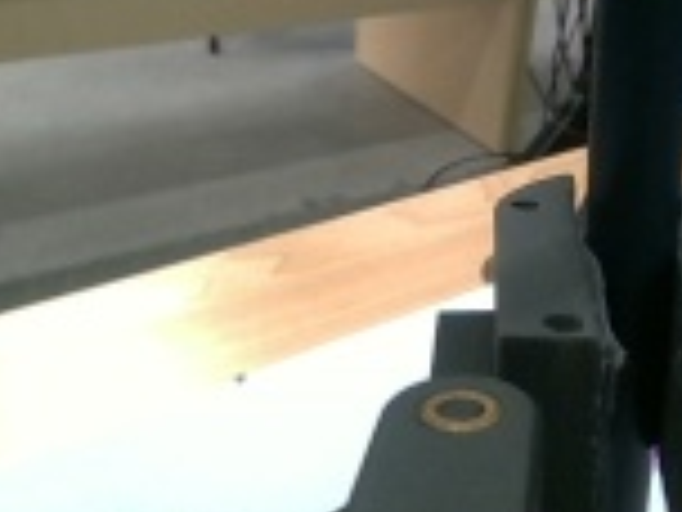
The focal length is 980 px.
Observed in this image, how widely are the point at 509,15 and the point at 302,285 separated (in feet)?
5.018

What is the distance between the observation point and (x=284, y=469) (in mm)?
292

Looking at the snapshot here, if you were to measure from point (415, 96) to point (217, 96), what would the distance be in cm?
43.3

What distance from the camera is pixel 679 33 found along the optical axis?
83mm

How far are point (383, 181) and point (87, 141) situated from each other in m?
0.586

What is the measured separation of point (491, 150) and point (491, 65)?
0.586ft

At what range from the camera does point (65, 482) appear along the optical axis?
0.950ft

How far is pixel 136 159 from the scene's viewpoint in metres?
1.953

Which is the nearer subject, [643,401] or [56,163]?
[643,401]

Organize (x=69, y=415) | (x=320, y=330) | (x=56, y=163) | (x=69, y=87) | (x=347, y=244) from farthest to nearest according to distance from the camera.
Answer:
1. (x=69, y=87)
2. (x=56, y=163)
3. (x=347, y=244)
4. (x=320, y=330)
5. (x=69, y=415)

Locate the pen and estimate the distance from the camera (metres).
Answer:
[648, 56], 0.083 metres

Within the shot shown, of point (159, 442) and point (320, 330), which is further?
point (320, 330)

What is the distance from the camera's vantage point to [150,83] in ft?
7.396

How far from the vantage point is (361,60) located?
241.8cm

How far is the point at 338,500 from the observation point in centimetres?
28.1

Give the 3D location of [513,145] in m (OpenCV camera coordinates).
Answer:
(0.358, -0.226, 1.973)

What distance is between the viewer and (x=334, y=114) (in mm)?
2143

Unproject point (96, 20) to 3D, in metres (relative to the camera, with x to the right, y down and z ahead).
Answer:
(-0.342, -0.340, 1.484)
